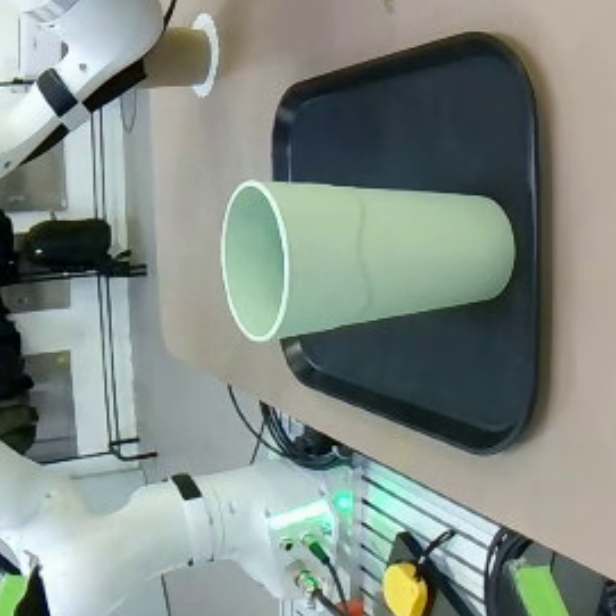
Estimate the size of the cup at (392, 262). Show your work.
Physical span ≈ 17.2 cm
Edges: (221, 262), (512, 262)
Apparent span = 512 - 221 = 291 px
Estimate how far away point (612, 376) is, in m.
0.416
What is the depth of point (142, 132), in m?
3.836
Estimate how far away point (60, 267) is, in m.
3.797
